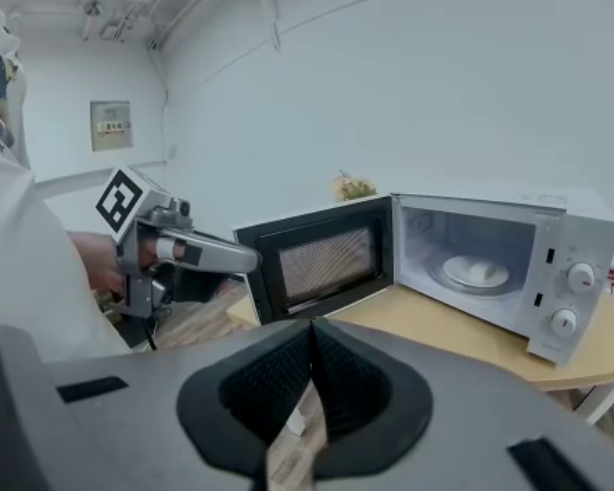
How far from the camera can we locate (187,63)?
5.292ft

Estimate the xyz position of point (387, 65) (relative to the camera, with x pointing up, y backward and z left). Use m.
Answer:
(0.960, -0.843, -0.439)

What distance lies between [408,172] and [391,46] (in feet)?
2.387

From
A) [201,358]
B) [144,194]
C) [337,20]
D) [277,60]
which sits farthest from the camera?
[277,60]

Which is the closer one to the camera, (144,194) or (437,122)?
(144,194)

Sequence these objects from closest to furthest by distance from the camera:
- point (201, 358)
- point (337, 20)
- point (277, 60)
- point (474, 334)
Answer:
1. point (201, 358)
2. point (474, 334)
3. point (337, 20)
4. point (277, 60)

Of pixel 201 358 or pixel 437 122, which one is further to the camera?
pixel 437 122

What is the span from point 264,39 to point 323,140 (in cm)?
101.1

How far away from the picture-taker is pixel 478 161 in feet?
2.639

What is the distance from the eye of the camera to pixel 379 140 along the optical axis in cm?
102.3

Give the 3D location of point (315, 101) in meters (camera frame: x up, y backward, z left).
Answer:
(0.892, -1.123, -0.048)

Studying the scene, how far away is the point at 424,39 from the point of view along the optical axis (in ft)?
2.262

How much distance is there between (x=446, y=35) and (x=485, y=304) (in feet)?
4.182

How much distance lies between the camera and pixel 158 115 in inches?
79.09

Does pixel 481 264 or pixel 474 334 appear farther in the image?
pixel 481 264

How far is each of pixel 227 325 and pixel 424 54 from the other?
221.4cm

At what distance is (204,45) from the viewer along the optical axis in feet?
4.679

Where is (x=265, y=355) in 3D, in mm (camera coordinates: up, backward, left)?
(-44, -80, 16)

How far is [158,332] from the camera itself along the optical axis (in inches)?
60.87

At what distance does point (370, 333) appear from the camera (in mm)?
93

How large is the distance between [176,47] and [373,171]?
2811 mm

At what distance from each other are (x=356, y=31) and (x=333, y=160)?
2.699 feet

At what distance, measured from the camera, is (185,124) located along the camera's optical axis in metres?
1.878
